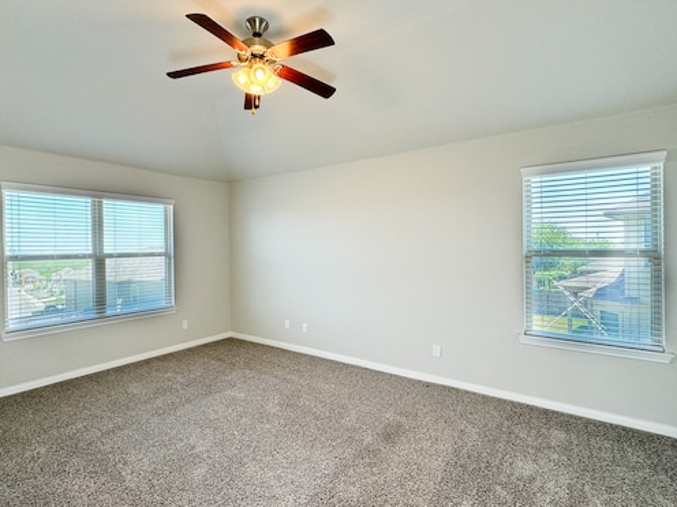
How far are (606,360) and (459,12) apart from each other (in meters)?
2.91

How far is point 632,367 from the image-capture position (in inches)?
122

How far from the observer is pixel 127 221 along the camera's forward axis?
169 inches

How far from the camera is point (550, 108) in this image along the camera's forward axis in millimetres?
3123

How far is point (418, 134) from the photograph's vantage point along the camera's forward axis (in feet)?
12.2

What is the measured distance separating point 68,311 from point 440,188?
14.0 feet

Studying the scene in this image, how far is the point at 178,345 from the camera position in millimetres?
4874

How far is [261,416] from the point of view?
305 centimetres

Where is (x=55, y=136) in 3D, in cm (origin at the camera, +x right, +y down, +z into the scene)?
(-285, -117, 336)

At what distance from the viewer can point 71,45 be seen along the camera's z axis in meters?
2.53

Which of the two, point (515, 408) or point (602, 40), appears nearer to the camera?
point (602, 40)

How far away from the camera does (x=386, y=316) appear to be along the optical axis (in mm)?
4238

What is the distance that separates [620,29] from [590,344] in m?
2.31

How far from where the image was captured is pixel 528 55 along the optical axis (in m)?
2.67

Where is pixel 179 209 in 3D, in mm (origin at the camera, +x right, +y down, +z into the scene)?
(-2252, -627, 4878)

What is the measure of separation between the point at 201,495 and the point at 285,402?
4.33ft

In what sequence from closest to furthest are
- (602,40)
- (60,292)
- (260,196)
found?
(602,40), (60,292), (260,196)

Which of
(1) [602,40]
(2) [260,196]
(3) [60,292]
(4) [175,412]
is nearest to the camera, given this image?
(1) [602,40]

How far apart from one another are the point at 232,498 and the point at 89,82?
3434mm

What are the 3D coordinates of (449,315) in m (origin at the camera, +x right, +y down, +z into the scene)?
(1.12, 0.64, 3.84)

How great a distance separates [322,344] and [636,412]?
305 cm

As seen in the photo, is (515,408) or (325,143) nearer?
(515,408)
